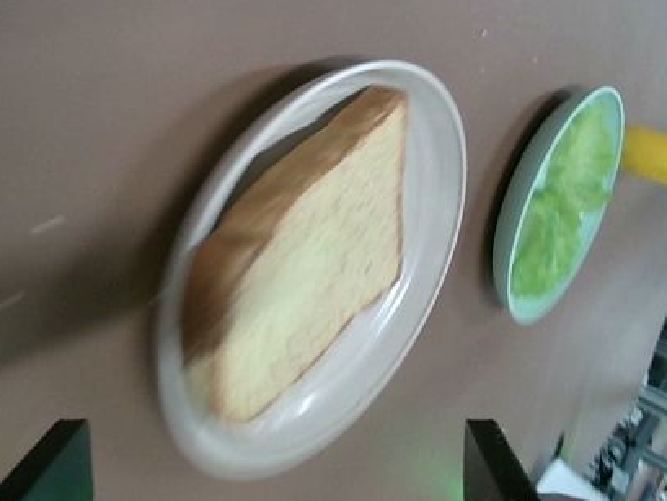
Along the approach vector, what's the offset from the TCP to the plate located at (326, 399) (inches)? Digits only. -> 6.8
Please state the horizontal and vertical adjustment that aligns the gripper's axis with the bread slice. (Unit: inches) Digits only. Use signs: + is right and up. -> [0.1, 1.2]
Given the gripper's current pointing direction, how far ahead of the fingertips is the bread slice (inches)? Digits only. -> 3.5
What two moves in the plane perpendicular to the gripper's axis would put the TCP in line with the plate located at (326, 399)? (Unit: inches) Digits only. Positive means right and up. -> [0.5, -2.5]
